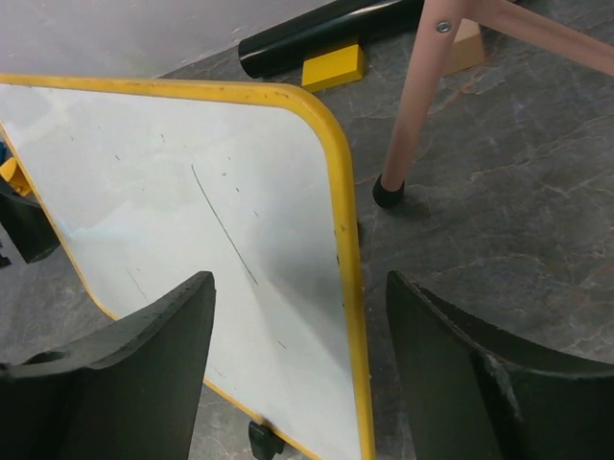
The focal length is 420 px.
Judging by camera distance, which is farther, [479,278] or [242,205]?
[479,278]

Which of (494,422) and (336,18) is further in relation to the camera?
(336,18)

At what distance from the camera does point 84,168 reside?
23.2 cm

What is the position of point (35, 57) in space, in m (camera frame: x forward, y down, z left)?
(0.476, -0.201, 0.316)

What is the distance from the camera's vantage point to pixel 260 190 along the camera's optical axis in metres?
0.143

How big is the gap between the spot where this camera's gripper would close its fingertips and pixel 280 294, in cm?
2.3

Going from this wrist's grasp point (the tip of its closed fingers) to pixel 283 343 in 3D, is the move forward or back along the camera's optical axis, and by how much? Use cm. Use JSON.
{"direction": "forward", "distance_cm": 4.0}

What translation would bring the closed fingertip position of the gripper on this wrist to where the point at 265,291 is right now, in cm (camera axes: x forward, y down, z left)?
(2.6, 0.9, 1.6)

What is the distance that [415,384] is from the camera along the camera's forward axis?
4.43 inches

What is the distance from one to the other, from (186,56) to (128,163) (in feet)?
1.004

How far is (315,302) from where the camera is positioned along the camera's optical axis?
15.7cm

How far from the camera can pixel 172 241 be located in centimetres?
20.8

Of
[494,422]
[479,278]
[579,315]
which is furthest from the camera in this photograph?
[479,278]

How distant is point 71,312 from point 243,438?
0.258 m

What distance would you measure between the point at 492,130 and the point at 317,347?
7.27 inches

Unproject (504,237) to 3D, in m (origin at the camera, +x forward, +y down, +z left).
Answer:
(0.242, 0.004, -0.115)

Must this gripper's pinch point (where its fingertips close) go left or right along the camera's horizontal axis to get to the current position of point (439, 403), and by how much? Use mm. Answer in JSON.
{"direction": "right", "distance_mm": 32}

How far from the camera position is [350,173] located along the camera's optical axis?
0.387 feet

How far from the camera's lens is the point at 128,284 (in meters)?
0.287

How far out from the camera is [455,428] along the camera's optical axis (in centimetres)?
8.4

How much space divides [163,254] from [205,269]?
3.7 cm

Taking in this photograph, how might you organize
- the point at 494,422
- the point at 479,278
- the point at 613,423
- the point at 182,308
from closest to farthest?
the point at 613,423 < the point at 494,422 < the point at 182,308 < the point at 479,278

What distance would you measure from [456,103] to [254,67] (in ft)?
0.594

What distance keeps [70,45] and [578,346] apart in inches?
21.17

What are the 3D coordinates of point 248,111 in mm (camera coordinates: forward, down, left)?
(127, -36, 18)

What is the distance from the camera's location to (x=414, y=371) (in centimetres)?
11.2

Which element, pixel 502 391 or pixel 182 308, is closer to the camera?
pixel 502 391
